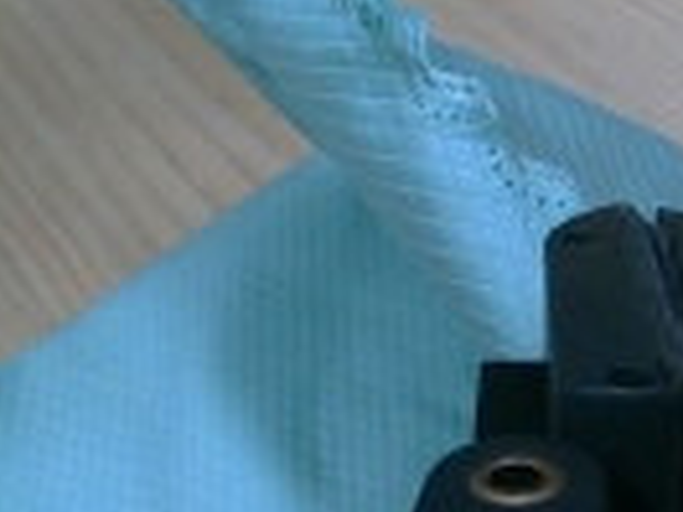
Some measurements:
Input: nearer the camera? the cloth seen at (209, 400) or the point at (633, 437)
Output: the point at (633, 437)
